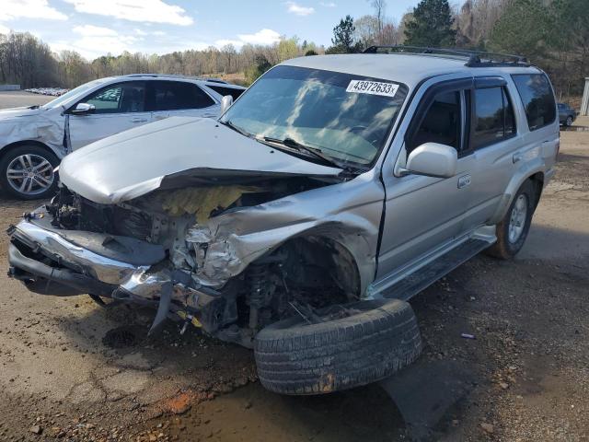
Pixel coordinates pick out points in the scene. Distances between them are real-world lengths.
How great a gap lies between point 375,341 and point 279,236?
0.77 m

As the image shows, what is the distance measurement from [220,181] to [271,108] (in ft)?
4.61

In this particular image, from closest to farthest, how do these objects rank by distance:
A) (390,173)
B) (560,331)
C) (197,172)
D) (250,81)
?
(197,172)
(390,173)
(560,331)
(250,81)

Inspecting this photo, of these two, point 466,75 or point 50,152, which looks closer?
point 466,75

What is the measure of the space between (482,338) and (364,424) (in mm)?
1510

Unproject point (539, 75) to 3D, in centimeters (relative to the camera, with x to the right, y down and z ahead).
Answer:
(274, -162, 557)

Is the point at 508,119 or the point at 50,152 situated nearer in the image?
the point at 508,119

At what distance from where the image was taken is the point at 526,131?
5.08m

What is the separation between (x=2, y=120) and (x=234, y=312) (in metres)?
5.66

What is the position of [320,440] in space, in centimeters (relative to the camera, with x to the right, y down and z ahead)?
(14, 119, 271)

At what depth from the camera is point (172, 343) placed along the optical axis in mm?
3523

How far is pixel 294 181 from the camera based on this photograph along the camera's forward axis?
3.04 m

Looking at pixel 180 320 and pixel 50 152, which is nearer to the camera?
pixel 180 320

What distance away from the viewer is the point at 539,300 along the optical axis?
4629 mm

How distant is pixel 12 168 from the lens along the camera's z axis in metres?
6.91

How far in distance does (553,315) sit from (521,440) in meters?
1.87

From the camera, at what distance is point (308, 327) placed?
2723 millimetres

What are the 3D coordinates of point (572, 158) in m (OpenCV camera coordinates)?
(7.65, -1.71, 13.71)

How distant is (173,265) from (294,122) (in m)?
1.48

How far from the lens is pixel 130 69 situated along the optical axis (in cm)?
7156

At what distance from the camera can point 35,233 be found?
126 inches

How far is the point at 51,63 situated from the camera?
66562 millimetres

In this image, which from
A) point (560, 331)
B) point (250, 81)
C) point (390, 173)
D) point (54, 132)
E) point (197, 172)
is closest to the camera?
point (197, 172)
